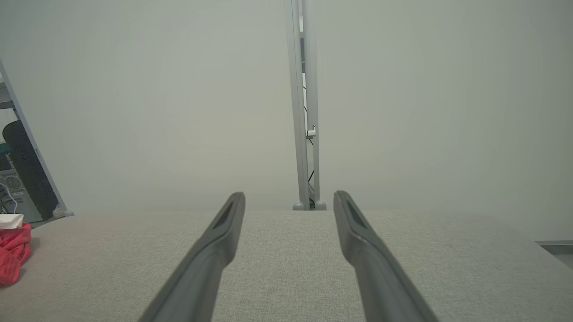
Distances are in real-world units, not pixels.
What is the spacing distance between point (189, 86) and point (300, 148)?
0.377 meters

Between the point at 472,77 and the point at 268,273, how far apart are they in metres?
0.678

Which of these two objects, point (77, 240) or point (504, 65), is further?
point (504, 65)

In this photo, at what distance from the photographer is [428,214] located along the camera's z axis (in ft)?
1.355

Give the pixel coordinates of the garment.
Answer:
[13,252]

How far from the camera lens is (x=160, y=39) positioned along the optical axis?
618mm

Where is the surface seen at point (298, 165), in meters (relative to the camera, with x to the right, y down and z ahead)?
(0.041, 0.017, 0.701)

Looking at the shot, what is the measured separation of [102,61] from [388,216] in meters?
0.879

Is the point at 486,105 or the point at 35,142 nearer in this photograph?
the point at 486,105

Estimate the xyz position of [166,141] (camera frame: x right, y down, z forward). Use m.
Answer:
(-0.384, -0.057, 0.712)

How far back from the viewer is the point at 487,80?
552 millimetres

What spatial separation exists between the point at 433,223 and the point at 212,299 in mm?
430

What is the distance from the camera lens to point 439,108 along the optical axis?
1.947ft

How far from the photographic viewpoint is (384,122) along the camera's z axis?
0.630 m

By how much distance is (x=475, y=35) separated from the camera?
528 millimetres

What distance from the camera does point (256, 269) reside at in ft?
0.962

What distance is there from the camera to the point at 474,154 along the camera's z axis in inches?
24.12

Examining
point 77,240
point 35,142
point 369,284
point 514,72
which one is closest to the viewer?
point 369,284
